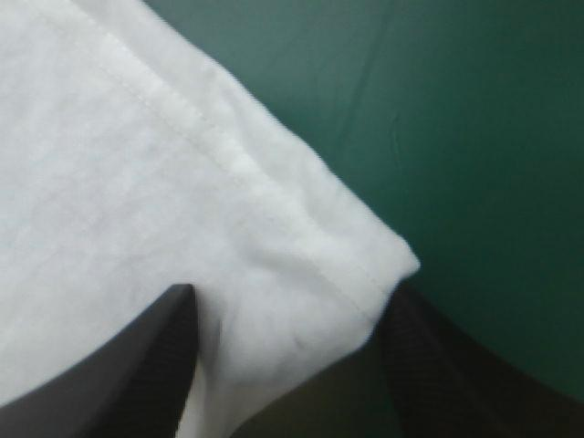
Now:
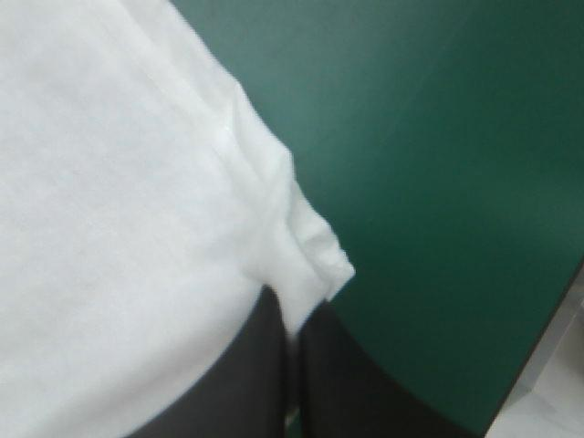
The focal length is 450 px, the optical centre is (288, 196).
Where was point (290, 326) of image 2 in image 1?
moved
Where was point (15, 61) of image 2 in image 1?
out of view
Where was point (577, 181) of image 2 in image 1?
out of view
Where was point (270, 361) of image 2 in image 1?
on the gripper
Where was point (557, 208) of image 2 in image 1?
out of view
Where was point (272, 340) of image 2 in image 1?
on the gripper
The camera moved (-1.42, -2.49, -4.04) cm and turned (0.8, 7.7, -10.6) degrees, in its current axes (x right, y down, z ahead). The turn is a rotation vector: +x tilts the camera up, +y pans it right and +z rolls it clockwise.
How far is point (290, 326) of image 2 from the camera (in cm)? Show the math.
In image 1: it moved, so can't triangulate
Estimated depth ≈ 10.0 cm
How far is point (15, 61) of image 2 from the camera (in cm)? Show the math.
In image 1: out of view, so can't triangulate
Estimated depth ≈ 12.7 cm
